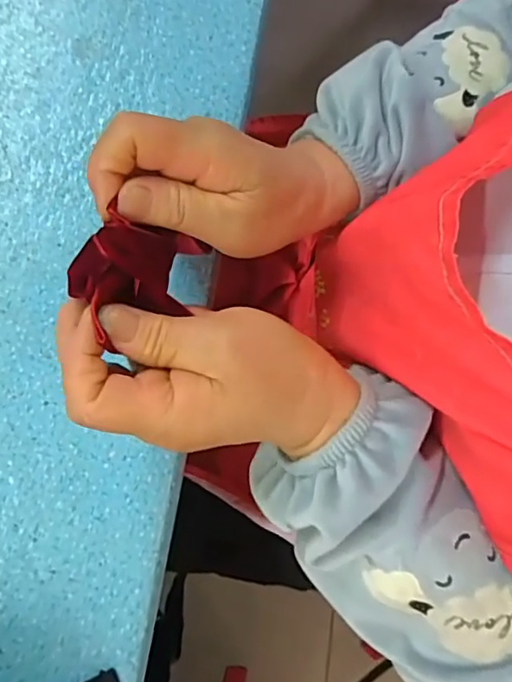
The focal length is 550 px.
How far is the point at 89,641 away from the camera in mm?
310

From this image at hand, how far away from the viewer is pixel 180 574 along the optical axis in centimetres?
52.8

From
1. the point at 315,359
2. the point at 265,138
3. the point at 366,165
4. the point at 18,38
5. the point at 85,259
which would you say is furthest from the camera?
the point at 265,138

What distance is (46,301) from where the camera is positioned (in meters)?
0.311

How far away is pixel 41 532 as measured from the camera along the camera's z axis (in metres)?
0.308

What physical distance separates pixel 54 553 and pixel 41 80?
279mm

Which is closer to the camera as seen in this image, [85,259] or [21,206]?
[85,259]

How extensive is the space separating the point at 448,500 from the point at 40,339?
223 millimetres

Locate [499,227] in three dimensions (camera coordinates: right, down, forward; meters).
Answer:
(0.098, -0.049, 0.235)

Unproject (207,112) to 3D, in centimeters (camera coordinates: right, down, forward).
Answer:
(-3.1, -14.6, 32.6)

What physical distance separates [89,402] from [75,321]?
3.9 cm

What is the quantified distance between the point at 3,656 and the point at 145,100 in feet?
1.047

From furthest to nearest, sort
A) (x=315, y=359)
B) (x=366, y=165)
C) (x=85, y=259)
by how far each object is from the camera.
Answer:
(x=366, y=165), (x=315, y=359), (x=85, y=259)

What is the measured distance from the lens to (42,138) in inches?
12.27

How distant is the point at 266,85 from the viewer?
1333 mm

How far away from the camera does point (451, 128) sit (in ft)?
0.947

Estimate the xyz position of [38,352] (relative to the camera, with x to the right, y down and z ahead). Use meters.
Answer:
(-0.128, 0.005, 0.310)

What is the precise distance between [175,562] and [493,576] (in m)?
0.328

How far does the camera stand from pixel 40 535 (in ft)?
1.009

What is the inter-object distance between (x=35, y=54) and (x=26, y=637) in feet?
1.105

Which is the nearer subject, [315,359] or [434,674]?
[315,359]

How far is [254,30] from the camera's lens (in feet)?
1.082

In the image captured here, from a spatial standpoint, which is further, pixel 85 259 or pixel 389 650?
pixel 389 650
